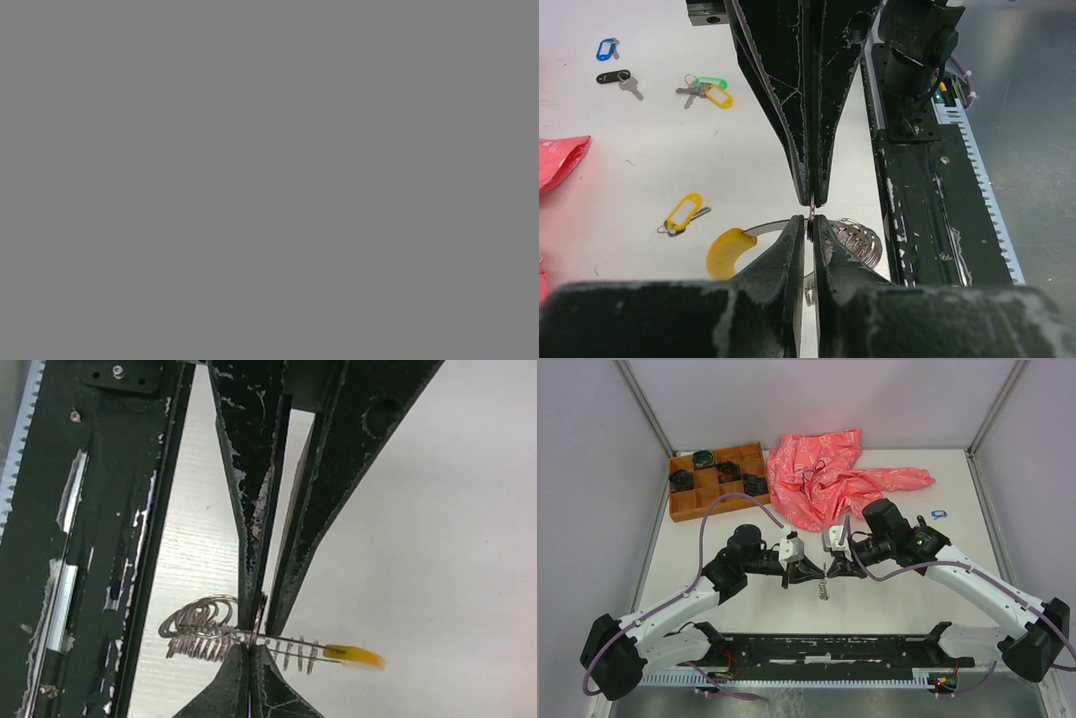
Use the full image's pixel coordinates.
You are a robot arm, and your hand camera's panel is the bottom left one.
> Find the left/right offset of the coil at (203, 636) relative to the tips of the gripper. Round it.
Something like 0.02 m to the left.
